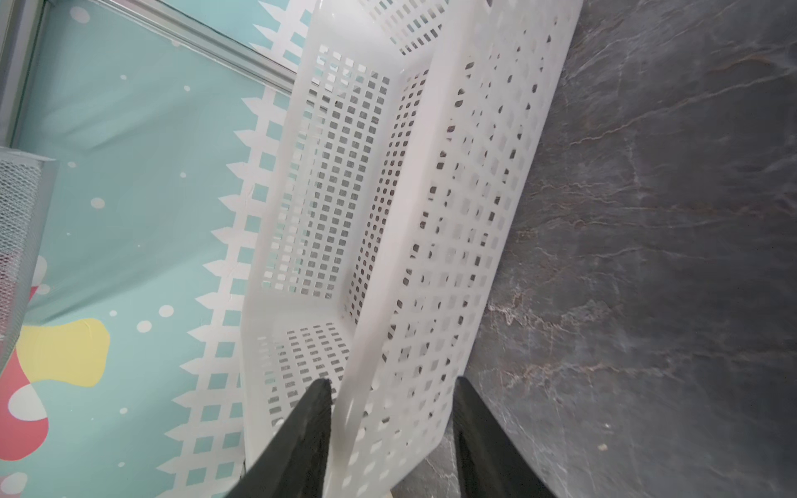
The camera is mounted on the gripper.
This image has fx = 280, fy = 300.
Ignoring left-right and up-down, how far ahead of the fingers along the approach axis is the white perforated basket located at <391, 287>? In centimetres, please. 1.0 centimetres
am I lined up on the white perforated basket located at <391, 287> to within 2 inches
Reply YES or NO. YES
